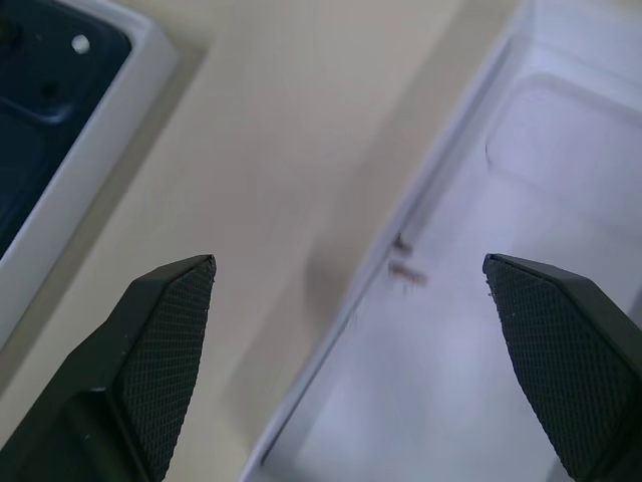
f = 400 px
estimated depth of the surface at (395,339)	5.2 in.
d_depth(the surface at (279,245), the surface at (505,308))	1.9 in.
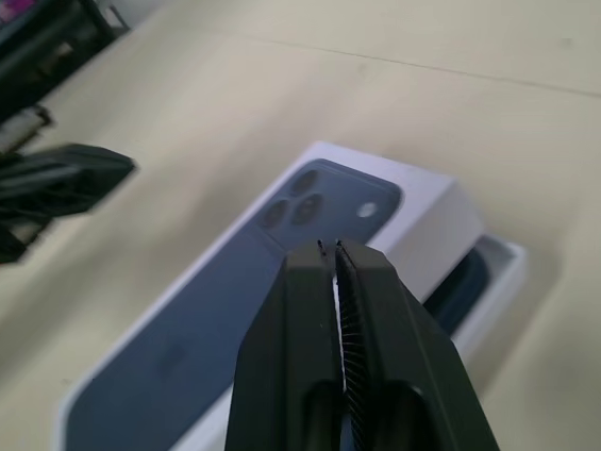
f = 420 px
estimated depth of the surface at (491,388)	5.4 in.
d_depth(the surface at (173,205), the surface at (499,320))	5.4 in.
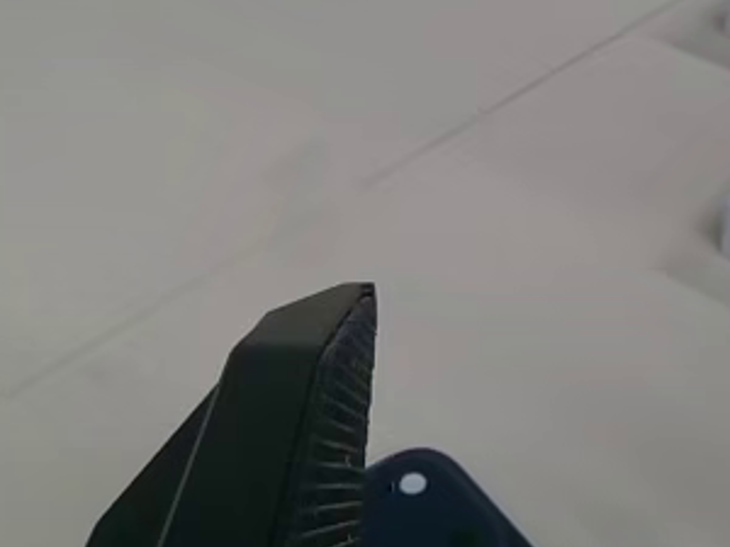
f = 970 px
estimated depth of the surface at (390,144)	13.8 in.
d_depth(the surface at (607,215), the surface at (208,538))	9.4 in.
